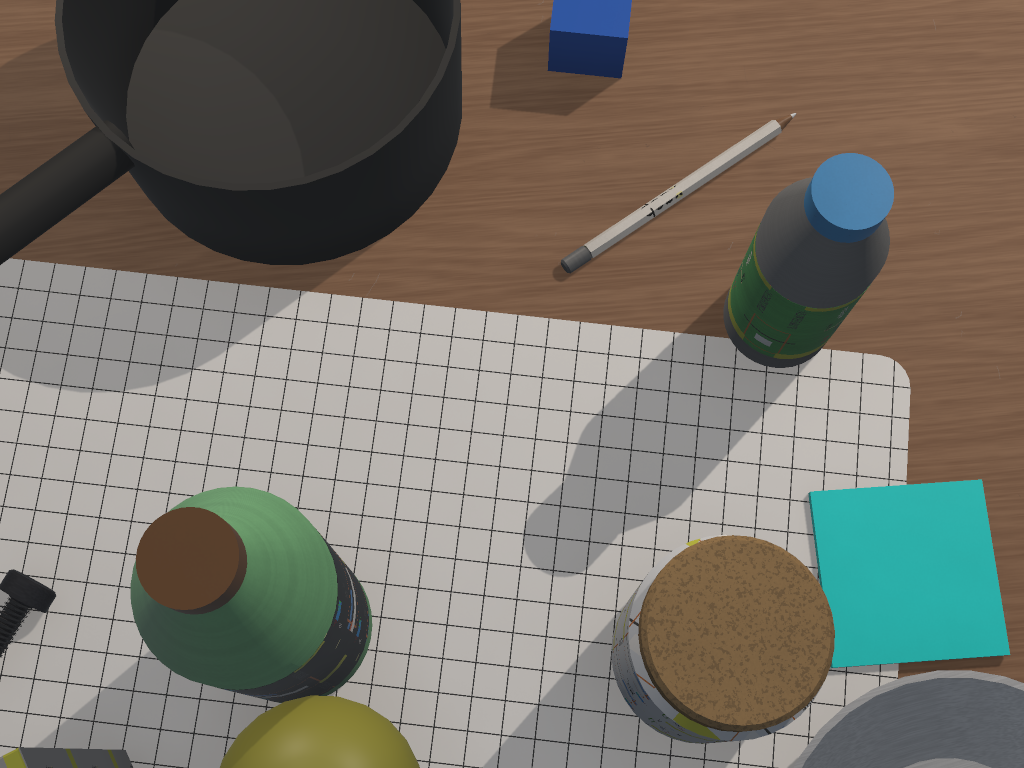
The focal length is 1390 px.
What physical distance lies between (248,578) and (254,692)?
89 millimetres

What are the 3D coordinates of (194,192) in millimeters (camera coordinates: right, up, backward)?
(-131, 79, -574)

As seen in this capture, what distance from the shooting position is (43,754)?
1.596 feet

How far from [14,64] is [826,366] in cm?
41.7

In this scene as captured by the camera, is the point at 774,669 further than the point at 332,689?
No

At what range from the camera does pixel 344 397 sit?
636mm

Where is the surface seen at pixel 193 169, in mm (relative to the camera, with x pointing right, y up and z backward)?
(-151, 102, -663)

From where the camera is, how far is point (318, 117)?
2.197 ft

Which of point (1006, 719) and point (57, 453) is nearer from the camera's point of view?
point (1006, 719)

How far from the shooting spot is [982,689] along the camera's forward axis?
581 millimetres

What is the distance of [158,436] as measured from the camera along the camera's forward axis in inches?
24.84

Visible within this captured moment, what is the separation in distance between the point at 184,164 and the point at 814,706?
1.249ft

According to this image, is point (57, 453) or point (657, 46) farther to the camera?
point (657, 46)

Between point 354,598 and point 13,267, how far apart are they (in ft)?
0.81

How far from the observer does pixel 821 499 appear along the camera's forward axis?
2.032 ft

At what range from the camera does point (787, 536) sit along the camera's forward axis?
0.62 metres

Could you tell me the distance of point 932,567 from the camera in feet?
2.01
